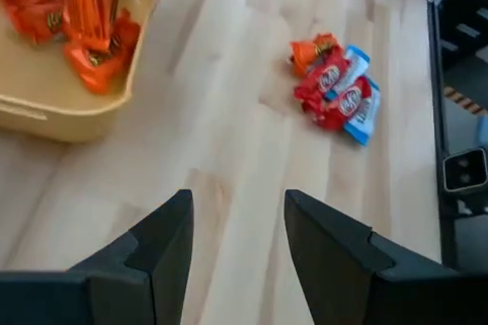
Query: distance left right from fingers to the yellow bin at pixel [8, 81]? [inches] Roughly is fine.
Result: 7 inches left
Query: Estimate the distance between the camera and the packet at pixel [359, 127]. [inches] Roughly is fine.
Result: 14 inches
Query: Relative to the TCP, is the packet at pixel [359, 127] off to the right? Answer yes or no.
Result: Yes
Query: Along the approach vector, what's the offset from the TCP to the yellow bin at pixel [8, 81]? [inches] Roughly is fine.
Result: 7 inches
